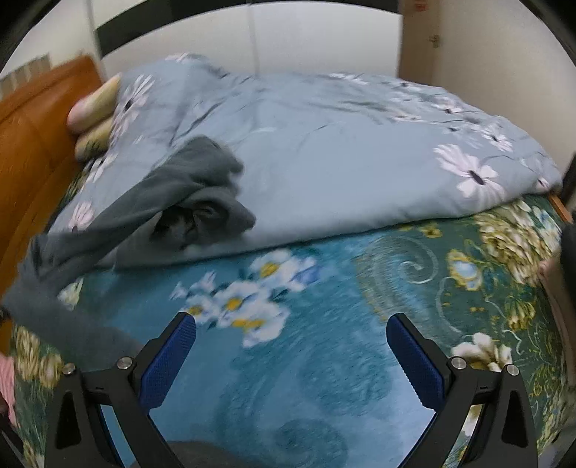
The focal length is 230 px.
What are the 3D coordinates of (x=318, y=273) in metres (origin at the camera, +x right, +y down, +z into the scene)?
(0.045, 0.058, 0.328)

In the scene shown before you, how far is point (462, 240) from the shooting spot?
33.8cm

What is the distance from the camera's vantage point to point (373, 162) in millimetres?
425

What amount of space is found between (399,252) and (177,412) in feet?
1.345

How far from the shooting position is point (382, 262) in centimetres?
32.9

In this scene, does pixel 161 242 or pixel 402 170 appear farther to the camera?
pixel 402 170

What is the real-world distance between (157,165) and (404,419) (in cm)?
68.7

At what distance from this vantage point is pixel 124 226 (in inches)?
9.94

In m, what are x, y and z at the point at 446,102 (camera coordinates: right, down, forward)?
(0.676, -0.581, 0.682)

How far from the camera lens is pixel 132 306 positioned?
1.051ft

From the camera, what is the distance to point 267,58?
116.5cm

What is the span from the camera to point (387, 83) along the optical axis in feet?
2.787

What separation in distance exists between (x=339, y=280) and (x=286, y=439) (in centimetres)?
22.8

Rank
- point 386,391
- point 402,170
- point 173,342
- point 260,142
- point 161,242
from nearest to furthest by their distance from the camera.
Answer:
point 173,342 → point 386,391 → point 161,242 → point 402,170 → point 260,142

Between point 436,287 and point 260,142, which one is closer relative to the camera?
point 436,287

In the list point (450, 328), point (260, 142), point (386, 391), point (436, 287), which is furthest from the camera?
point (260, 142)

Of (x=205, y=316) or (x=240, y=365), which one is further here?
(x=205, y=316)

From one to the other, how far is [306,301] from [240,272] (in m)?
0.112

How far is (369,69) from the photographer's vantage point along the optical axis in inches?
48.61

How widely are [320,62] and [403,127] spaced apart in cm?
111.2

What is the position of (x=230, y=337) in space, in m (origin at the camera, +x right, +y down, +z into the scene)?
(-0.078, 0.139, 0.279)

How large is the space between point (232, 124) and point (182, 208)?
442mm

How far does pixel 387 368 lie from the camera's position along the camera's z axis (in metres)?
0.230
